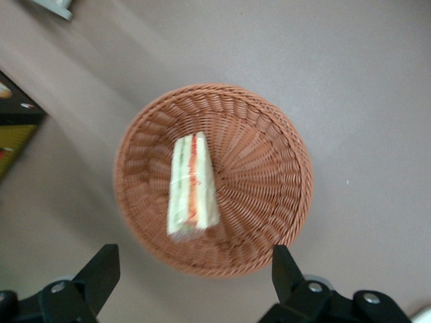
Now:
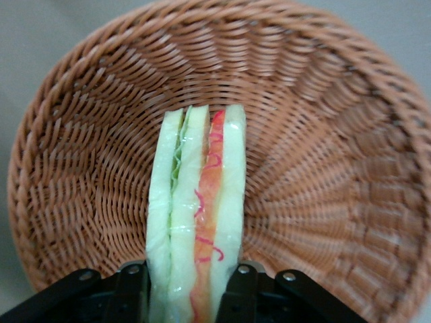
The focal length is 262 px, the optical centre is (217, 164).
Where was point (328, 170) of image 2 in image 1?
[260, 149]
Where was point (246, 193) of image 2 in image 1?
[223, 168]
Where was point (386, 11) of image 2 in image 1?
[271, 71]
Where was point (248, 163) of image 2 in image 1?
[219, 152]
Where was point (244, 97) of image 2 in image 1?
[213, 122]
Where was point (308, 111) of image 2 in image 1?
[244, 123]
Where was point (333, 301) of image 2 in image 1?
on the gripper
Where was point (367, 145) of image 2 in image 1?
[272, 134]
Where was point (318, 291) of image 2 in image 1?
on the gripper
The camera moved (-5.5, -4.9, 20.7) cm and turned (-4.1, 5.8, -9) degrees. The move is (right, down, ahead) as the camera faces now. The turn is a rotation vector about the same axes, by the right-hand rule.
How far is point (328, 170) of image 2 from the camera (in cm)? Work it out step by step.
Same point in image 1: (260, 149)
Lens distortion: small
With the camera's turn undone = (260, 149) rotated by (4.1, -5.8, 9) degrees = (237, 135)
Parallax in x = 237 - 328 = -91 px
Pixels from centre = 237 - 217 = 20 px
Depth = (focal length * move right - pixels from centre * move ahead) / parallax = (262 * (-5.5) - 20 * 20.7) / (-91) = (-1441 - 414) / (-91) = -1855 / (-91) = 20.4 cm
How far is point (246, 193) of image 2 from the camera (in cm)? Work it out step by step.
Same point in image 1: (223, 168)
Lens distortion: small
With the camera's turn undone = (223, 168) rotated by (4.1, -5.8, 9) degrees = (197, 148)
Parallax in x = 197 - 246 = -49 px
Pixels from centre = 197 - 217 = -20 px
Depth = (focal length * move right - pixels from centre * move ahead) / parallax = (262 * (-5.5) - (-20) * 20.7) / (-49) = (-1441 - (-414)) / (-49) = -1027 / (-49) = 21.0 cm
